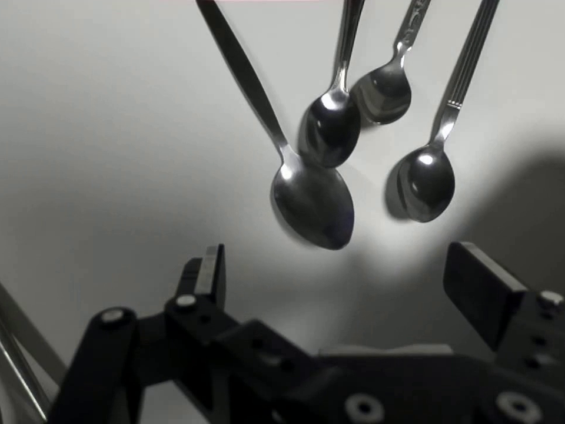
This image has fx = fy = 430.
The surface at 542,395 or the smaller spoon near 333,129, farther from camera? the smaller spoon near 333,129
From the camera, how far is the largest spoon near 313,203? No need to be exact. approx. 226 millimetres
What's the range from the camera to the surface at 523,86? No need to be exact. approx. 235 millimetres
Compute the norm of the vector from the smaller spoon near 333,129 to the largest spoon near 313,203. No need to be exact. approx. 40 millimetres
From the camera, how far is the surface at 119,65? No need to be exact. approx. 245 millimetres
